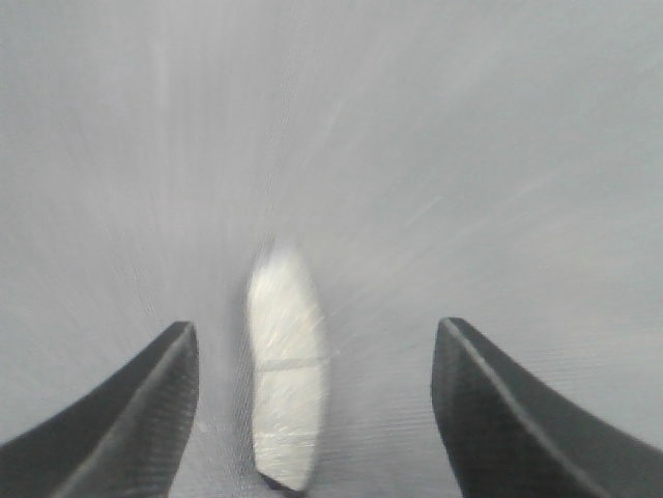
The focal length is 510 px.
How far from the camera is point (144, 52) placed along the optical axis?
0.980ft

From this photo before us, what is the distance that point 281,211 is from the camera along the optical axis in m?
0.284

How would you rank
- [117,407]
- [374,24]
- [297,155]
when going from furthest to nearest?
[374,24] → [297,155] → [117,407]

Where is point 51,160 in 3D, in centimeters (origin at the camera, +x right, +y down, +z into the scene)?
(-14.5, -3.6, 28.1)

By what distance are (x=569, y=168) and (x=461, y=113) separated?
0.071m

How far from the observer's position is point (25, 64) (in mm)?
292

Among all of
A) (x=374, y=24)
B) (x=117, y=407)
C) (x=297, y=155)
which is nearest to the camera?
(x=117, y=407)

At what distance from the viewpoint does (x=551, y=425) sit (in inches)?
3.06

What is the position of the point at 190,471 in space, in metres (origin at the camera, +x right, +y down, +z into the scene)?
(-0.063, 0.120, 0.254)

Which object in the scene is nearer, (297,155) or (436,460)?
(436,460)

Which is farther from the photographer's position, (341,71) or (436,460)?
(341,71)

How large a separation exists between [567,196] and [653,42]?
0.125m

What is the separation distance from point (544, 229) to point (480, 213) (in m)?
0.038

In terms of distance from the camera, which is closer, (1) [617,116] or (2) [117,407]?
(2) [117,407]

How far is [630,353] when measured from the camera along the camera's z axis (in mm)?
282

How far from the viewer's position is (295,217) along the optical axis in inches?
11.17

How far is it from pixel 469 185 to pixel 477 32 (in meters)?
0.099

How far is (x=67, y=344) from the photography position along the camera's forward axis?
0.857ft

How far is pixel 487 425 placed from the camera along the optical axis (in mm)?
91

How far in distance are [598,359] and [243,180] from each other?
217mm

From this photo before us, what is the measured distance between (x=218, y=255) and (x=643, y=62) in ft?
0.945

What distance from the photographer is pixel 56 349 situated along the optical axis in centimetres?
26.0

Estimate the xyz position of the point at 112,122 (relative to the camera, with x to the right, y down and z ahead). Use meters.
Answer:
(-0.115, -0.058, 0.288)
